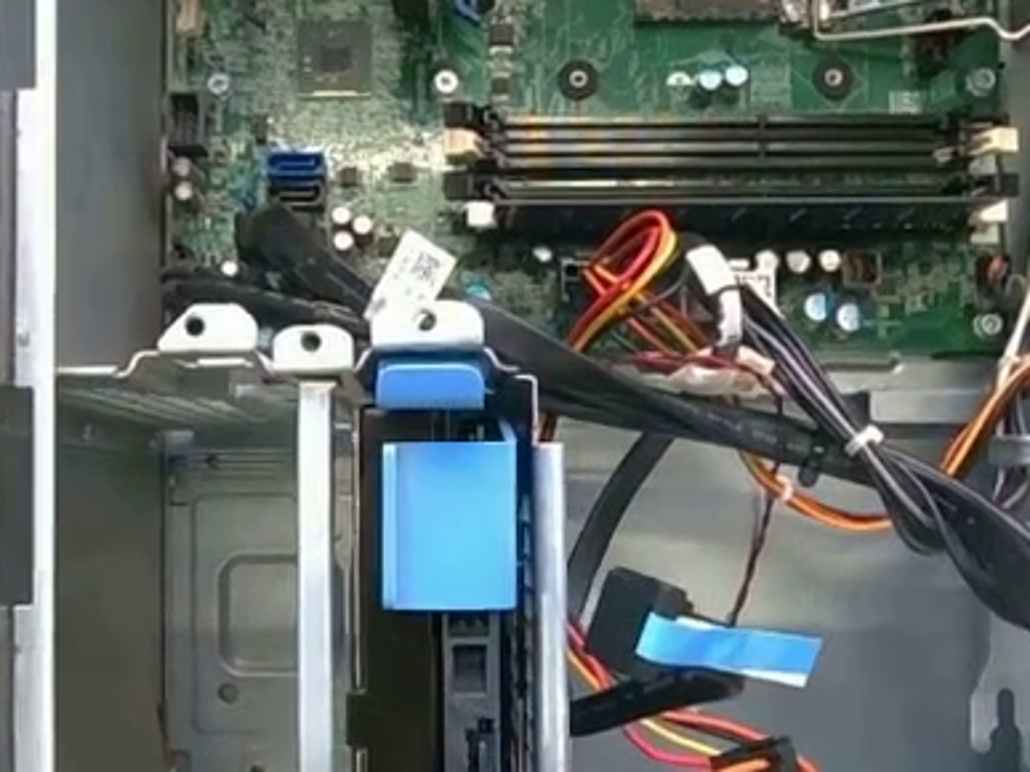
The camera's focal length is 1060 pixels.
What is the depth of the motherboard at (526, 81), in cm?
30.9
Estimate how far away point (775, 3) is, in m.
0.307
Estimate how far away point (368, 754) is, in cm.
16.8
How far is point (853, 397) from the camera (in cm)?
31.4
